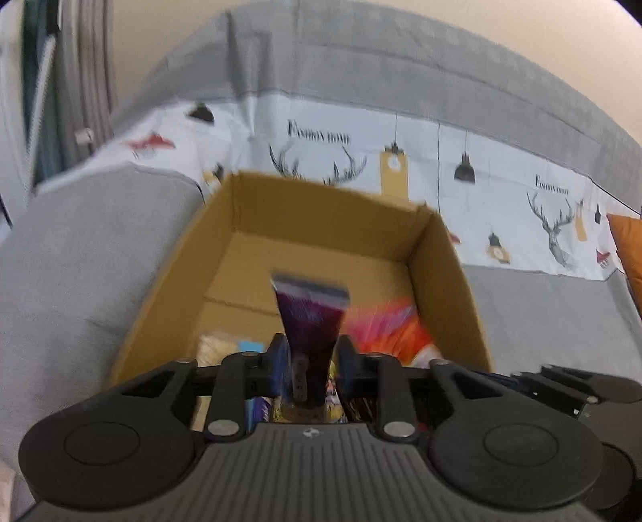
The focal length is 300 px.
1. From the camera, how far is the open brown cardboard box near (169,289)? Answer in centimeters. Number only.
23.9
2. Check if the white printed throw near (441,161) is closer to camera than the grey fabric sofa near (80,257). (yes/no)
no
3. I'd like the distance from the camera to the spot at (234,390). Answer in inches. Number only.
3.0
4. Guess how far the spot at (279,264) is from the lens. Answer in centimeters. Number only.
39.7
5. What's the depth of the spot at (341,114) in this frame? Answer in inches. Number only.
20.4
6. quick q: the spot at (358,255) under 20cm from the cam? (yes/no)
no
